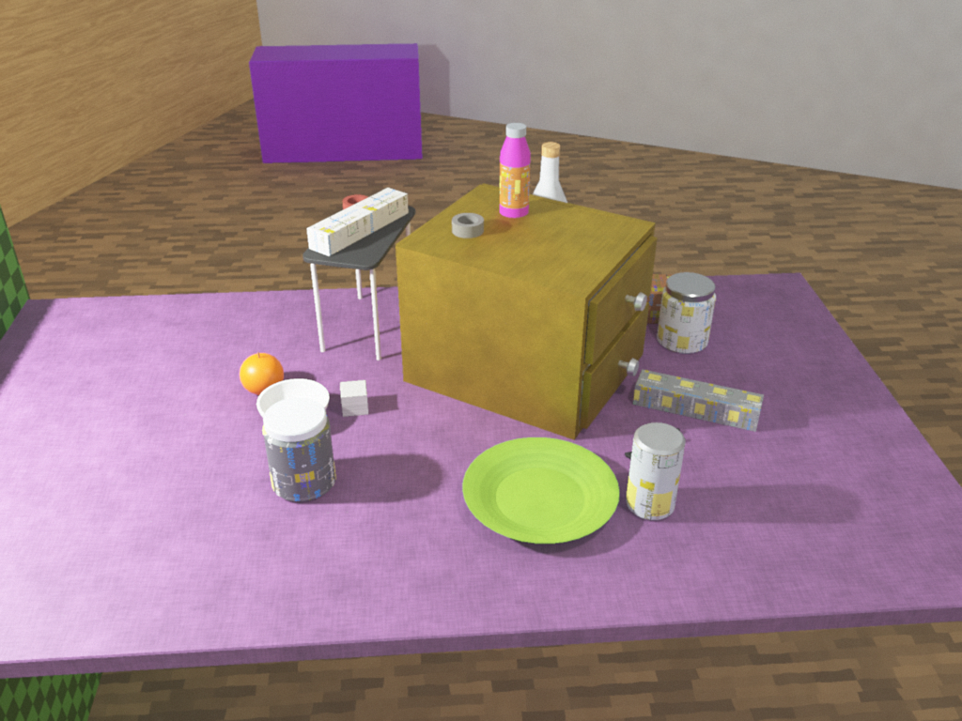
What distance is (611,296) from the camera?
4.255ft

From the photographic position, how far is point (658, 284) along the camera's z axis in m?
1.64

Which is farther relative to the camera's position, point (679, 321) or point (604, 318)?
point (679, 321)

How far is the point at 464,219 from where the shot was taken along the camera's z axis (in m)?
1.41

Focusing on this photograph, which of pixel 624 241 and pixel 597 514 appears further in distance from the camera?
pixel 624 241

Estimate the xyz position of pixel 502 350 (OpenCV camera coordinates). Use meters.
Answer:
(0.031, -0.015, 1.360)

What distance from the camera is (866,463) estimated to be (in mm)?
1335

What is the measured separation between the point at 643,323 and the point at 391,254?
2.29m

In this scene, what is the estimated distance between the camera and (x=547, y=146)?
155.0 cm

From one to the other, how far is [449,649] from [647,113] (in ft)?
12.89

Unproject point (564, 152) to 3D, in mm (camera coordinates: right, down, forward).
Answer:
(415, -1040, 4571)

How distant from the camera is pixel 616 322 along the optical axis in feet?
4.45

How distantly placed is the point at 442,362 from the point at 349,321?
29.2cm

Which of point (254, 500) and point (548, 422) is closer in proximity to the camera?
point (254, 500)

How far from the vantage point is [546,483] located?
129.2 centimetres

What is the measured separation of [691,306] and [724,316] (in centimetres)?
18.7

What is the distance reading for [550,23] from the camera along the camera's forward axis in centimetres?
452.7
